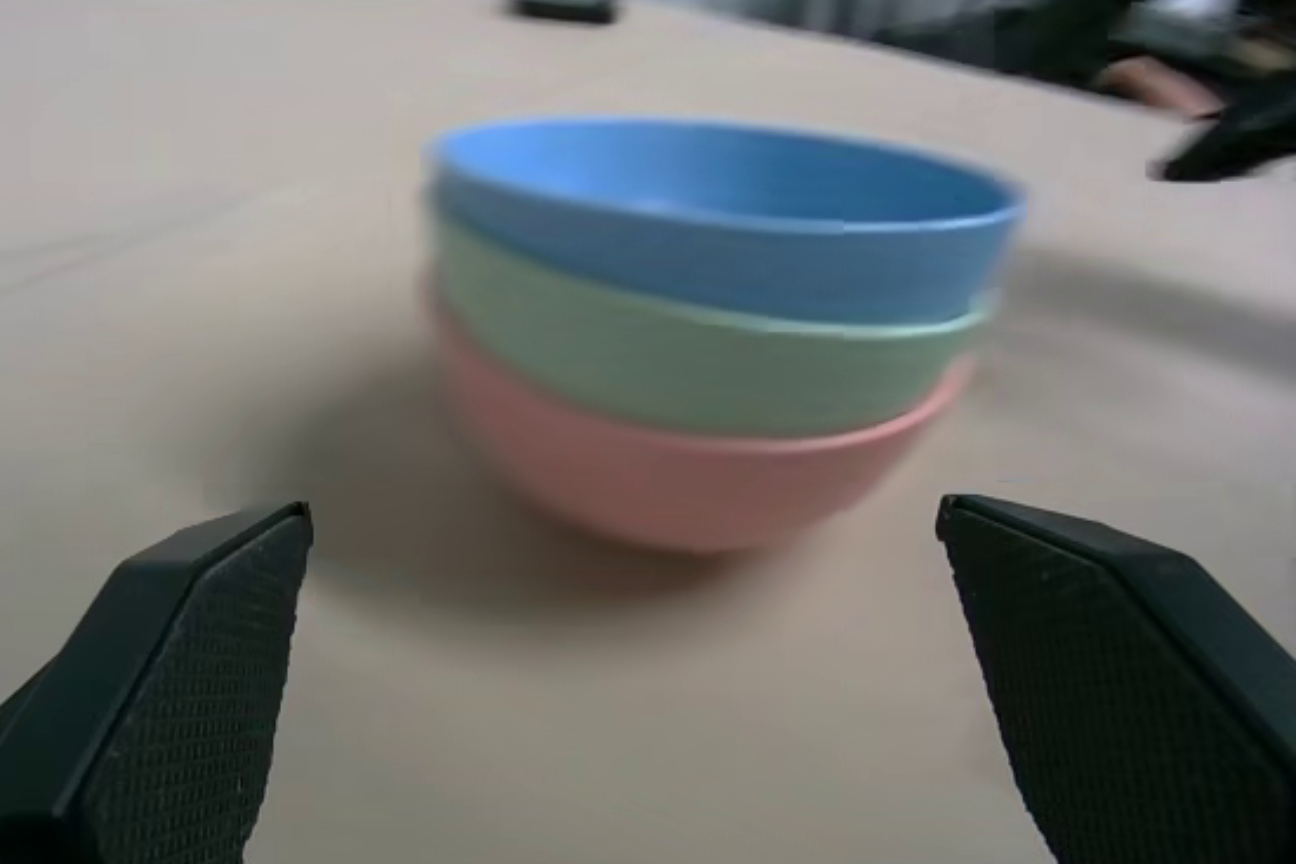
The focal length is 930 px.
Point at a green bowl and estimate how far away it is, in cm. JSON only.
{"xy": [632, 356], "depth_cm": 18.1}
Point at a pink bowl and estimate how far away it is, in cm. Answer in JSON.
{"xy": [644, 486], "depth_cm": 19.5}
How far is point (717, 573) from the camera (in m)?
0.225
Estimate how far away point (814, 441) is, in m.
0.187
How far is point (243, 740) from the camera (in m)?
0.080
